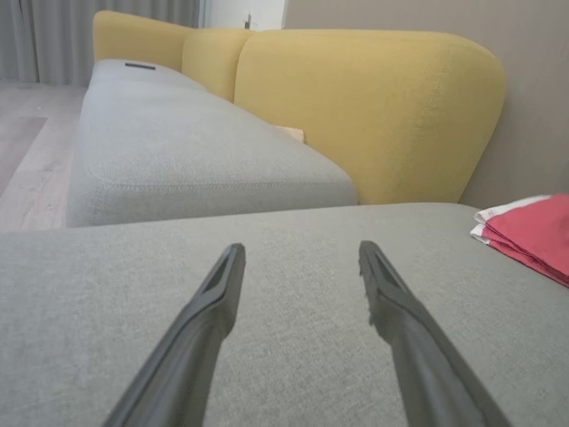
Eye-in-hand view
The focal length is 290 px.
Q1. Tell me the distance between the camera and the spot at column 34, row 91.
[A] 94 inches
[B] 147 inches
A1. [A]

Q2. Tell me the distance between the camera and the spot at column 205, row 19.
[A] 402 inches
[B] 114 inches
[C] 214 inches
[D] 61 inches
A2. [B]

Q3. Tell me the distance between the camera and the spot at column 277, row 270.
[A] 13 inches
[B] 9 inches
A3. [B]

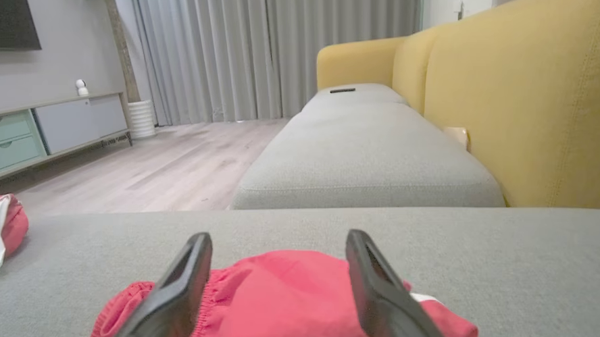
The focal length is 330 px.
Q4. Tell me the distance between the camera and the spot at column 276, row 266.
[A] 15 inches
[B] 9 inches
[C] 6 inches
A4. [B]

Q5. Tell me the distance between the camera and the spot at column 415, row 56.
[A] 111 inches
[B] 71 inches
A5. [B]

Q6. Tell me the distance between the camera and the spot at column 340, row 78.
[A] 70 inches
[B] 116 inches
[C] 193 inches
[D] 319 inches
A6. [B]

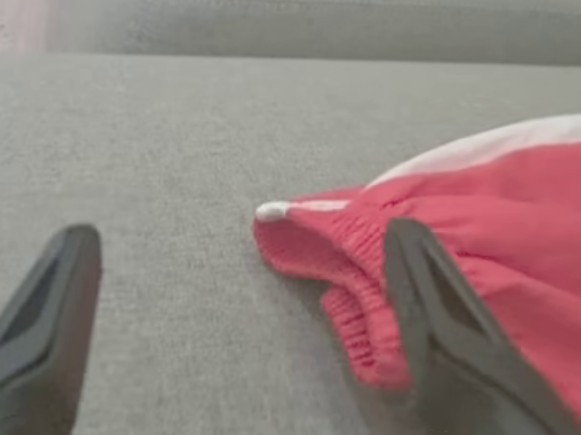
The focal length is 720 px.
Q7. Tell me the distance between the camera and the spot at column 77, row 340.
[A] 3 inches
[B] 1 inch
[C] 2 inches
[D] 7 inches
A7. [A]

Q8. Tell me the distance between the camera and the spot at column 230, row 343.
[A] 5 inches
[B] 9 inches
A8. [B]

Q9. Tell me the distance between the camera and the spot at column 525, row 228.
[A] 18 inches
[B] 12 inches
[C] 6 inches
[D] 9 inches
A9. [D]

